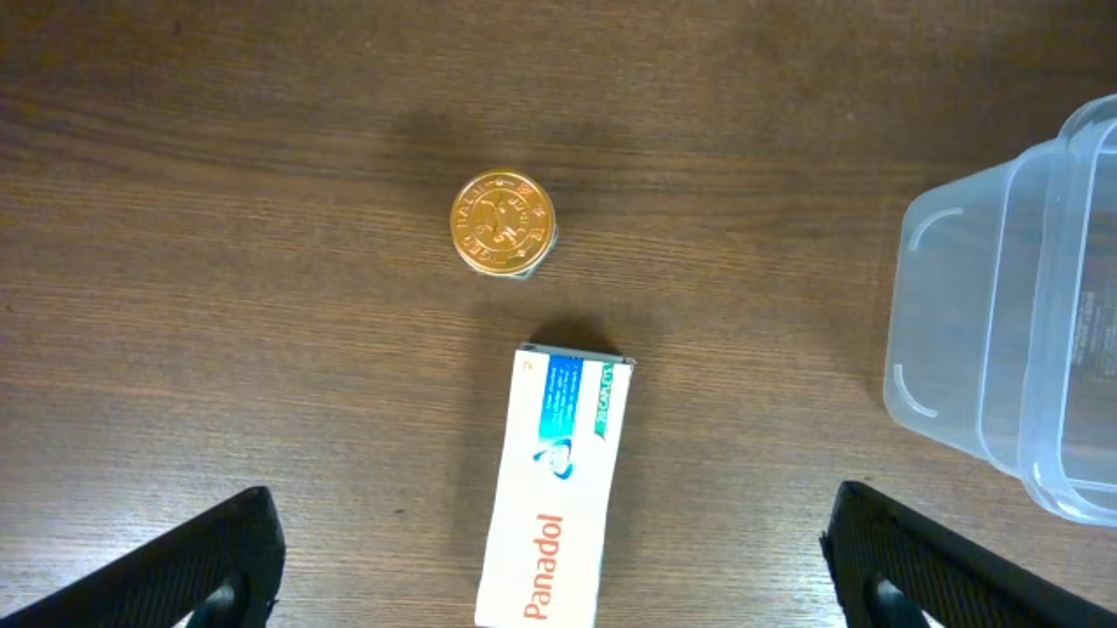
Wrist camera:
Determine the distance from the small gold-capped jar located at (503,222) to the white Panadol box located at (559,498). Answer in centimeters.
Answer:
about 11.3 cm
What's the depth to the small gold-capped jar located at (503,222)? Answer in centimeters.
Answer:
about 21.2 cm
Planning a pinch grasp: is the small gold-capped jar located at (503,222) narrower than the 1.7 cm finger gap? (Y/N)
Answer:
N
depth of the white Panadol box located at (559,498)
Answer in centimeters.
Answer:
about 23.1 cm
